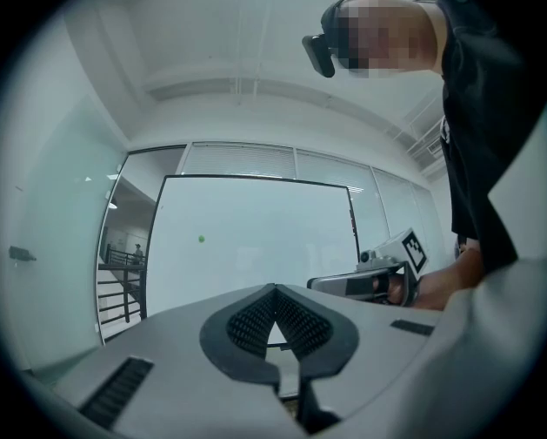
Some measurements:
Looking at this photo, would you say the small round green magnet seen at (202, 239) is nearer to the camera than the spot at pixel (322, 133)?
yes
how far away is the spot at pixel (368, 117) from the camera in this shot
164.1 cm
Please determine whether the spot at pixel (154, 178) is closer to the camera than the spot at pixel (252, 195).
no
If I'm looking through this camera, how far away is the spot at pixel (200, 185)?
67.5 cm
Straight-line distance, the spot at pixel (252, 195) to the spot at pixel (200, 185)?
30.6 cm
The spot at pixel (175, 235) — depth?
58.7 cm
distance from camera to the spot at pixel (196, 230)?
61.1 cm
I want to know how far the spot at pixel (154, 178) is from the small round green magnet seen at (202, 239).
125.4 cm
